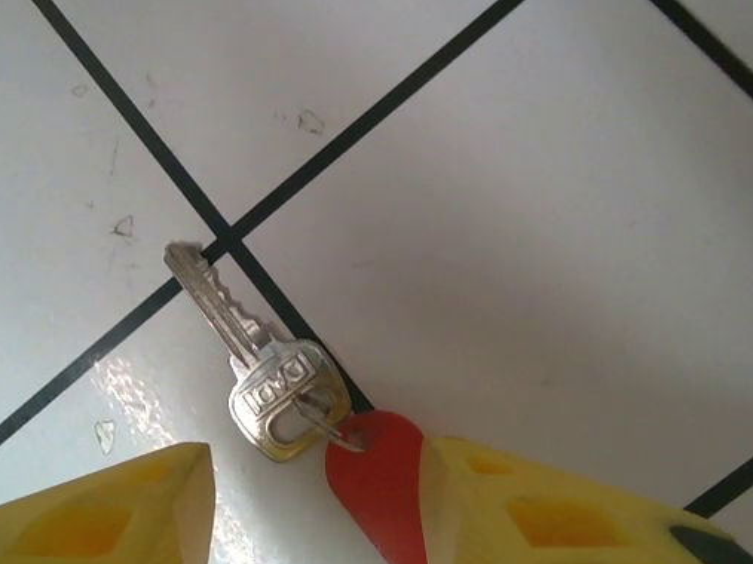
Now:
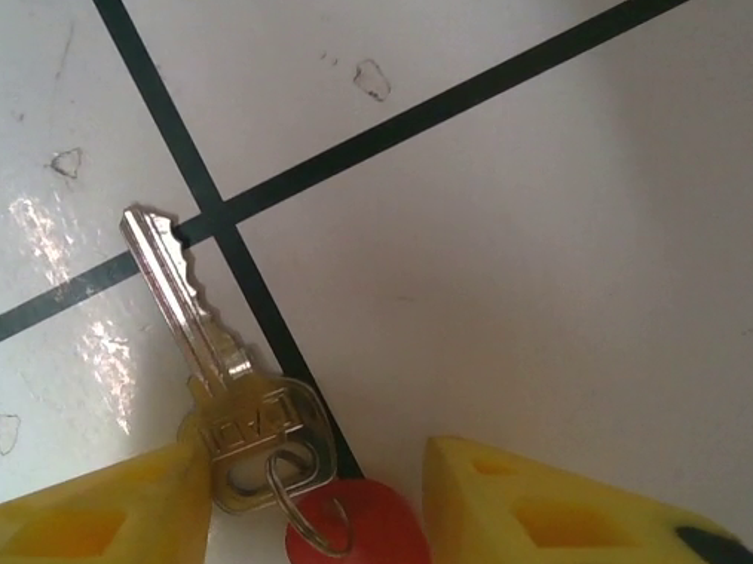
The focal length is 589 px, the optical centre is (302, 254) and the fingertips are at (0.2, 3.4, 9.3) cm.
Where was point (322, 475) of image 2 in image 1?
[340, 411]
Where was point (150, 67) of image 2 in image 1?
[169, 153]
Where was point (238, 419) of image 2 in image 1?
[269, 380]
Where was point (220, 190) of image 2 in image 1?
[227, 219]
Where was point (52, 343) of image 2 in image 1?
[130, 358]
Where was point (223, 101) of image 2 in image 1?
[218, 161]
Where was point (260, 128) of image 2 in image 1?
[245, 172]
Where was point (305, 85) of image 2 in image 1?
[268, 137]
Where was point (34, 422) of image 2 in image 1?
[126, 423]
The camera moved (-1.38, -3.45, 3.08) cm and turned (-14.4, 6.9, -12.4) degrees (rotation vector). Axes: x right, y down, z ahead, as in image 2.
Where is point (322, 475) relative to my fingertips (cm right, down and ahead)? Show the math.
Match in image 1: (340, 411)
Lens distortion: small
Corrected for the turn = (340, 411) rotated by (14.4, -6.9, 12.4) degrees = (251, 257)
Shift in y = 257 - 475 = -218 px
Pixels from centre = 257 - 254 = 3 px
Depth = (focal length * move down - pixels from centre * move ahead) / shift = (589 * (-3.45) - 3 * 3.08) / (-218) = (-2032.05 - 9.24) / (-218) = -2041.29 / (-218) = 9.4 cm
Right of the camera = (x - centre x) * depth / focal length = (322 - 302) * 9.4 / 589 = 0.3 cm
Down from the camera = (y - centre y) * depth / focal length = (475 - 254) * 9.4 / 589 = 3.5 cm
Offset = (right, down, depth) - fingertips = (0.3, 3.5, 9.4) - (0.2, 3.4, 9.3) = (0.1, 0.1, 0.1) cm
Between the fingers? yes
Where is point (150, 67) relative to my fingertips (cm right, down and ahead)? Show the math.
Match in image 1: (169, 153)
Lens distortion: small
Corrected for the turn = (169, 153) rotated by (14.4, -6.9, 12.4) degrees = (122, -55)
Shift in y = -55 - 67 = -122 px
Pixels from centre = -55 - 254 = -309 px
Depth = (focal length * move down - pixels from centre * move ahead) / shift = (589 * (-3.45) - (-309) * 3.08) / (-122) = (-2032.05 - (-951.72)) / (-122) = -1080.33 / (-122) = 8.9 cm
Right of the camera = (x - centre x) * depth / focal length = (150 - 302) * 8.9 / 589 = -2.3 cm
Down from the camera = (y - centre y) * depth / focal length = (67 - 254) * 8.9 / 589 = -2.8 cm
Offset = (right, down, depth) - fingertips = (-2.3, -2.8, 8.9) - (0.2, 3.4, 9.3) = (-2.5, -6.2, -0.4) cm
Between the fingers? no
